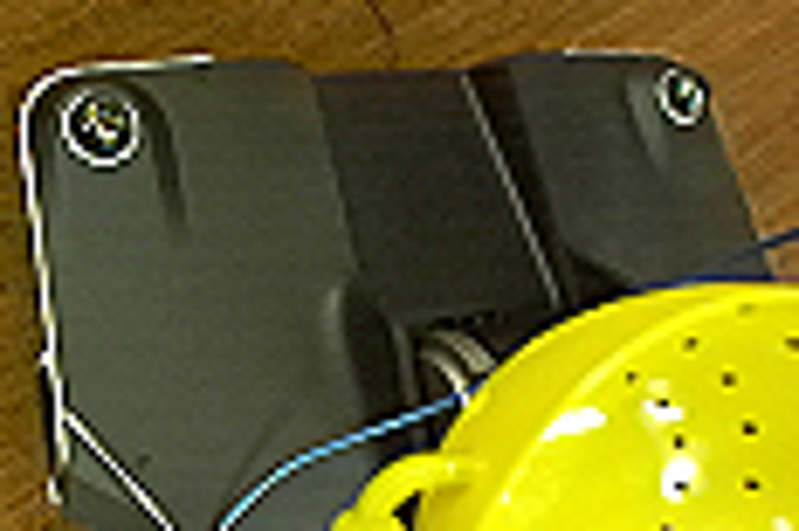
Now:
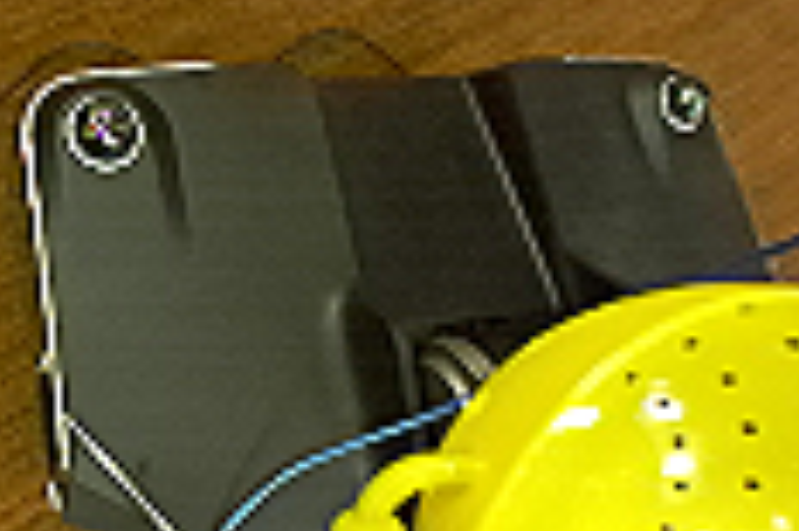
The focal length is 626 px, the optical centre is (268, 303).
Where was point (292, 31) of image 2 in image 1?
out of view
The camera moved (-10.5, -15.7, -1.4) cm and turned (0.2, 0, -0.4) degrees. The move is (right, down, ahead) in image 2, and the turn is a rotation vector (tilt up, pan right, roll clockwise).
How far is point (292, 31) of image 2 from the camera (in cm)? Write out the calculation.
In image 1: out of view, so can't triangulate
Estimated depth: about 81.6 cm
